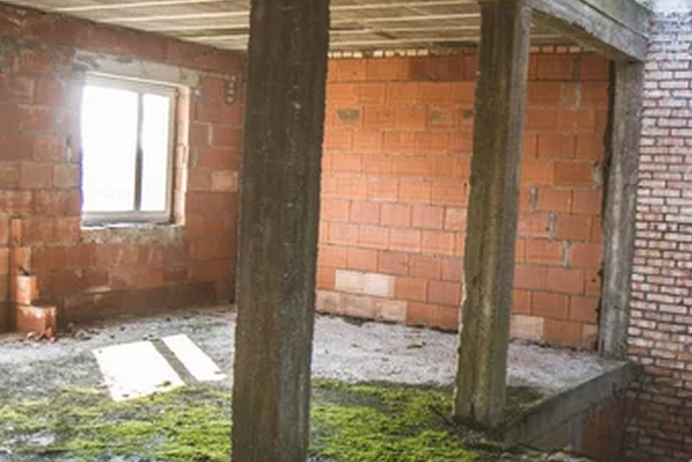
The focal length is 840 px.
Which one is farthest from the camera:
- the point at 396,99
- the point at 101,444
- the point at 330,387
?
the point at 396,99

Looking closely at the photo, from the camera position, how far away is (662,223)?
6880 mm

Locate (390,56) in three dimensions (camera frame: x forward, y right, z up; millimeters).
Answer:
(8140, 423, 1683)

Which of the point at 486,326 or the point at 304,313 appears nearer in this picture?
the point at 304,313

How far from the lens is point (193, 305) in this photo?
854 cm

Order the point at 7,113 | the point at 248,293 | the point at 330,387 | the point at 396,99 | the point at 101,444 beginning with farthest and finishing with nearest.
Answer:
1. the point at 396,99
2. the point at 7,113
3. the point at 330,387
4. the point at 101,444
5. the point at 248,293

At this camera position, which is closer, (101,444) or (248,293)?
(248,293)

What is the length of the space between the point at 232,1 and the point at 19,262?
277 cm

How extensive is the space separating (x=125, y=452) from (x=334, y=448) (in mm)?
1054

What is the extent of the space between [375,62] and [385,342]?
2792mm

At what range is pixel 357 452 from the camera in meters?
4.30

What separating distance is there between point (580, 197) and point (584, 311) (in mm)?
984

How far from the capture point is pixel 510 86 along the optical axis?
15.6 ft

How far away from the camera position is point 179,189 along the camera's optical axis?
8.36m

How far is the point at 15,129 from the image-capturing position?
674cm

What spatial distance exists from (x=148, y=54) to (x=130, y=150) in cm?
92

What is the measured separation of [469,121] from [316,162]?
15.3 ft

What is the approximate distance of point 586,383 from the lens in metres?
6.17

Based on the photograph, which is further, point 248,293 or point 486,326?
point 486,326

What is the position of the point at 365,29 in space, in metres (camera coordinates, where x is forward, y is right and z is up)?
(7.09, 0.16, 1.69)

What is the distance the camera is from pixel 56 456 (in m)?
4.02

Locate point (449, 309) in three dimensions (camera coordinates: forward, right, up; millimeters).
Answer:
(7868, 969, -741)

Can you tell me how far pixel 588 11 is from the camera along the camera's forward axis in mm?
5738
